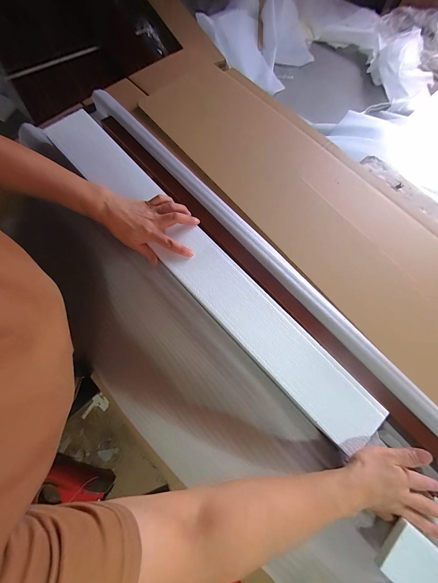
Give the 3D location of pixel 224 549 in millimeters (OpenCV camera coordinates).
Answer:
(5, 252, 221)

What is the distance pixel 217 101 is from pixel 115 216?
67.5 centimetres

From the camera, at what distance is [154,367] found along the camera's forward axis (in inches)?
18.56

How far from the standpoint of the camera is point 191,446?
43.3cm

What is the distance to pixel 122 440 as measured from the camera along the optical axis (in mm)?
544

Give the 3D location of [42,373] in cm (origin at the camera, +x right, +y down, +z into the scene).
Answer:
(-18.2, 8.5, 23.4)

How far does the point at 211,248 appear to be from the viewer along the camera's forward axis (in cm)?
41.7

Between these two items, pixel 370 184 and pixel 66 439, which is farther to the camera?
pixel 370 184

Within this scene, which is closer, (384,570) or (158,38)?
(384,570)

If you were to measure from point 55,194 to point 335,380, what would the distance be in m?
0.526

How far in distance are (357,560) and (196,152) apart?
121.9cm

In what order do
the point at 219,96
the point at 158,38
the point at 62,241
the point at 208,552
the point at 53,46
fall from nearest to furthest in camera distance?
the point at 208,552
the point at 62,241
the point at 219,96
the point at 53,46
the point at 158,38

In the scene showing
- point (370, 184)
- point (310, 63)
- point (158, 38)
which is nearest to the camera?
point (370, 184)

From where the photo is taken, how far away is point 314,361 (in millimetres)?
375

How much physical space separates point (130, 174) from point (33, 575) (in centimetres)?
50.5

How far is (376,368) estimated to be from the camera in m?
0.387

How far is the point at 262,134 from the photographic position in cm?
81.5

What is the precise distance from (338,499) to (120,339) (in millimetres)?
463

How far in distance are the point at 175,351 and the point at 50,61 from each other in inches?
62.09

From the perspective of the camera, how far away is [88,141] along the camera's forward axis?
0.445 meters

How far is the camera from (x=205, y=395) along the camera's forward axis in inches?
16.37

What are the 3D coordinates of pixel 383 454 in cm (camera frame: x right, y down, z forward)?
(23.2, 23.0, 32.1)

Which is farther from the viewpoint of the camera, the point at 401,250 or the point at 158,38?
the point at 158,38
